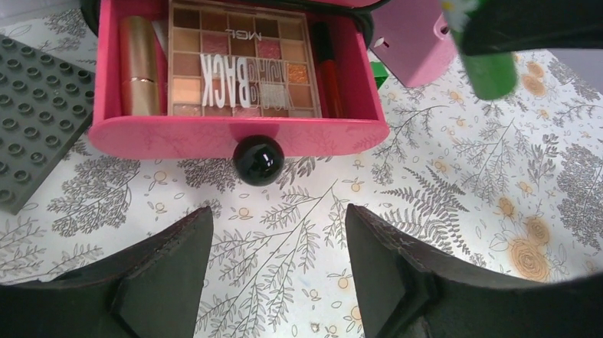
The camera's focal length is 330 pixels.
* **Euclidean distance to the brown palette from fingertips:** 113 mm.
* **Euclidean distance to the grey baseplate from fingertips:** 239 mm.
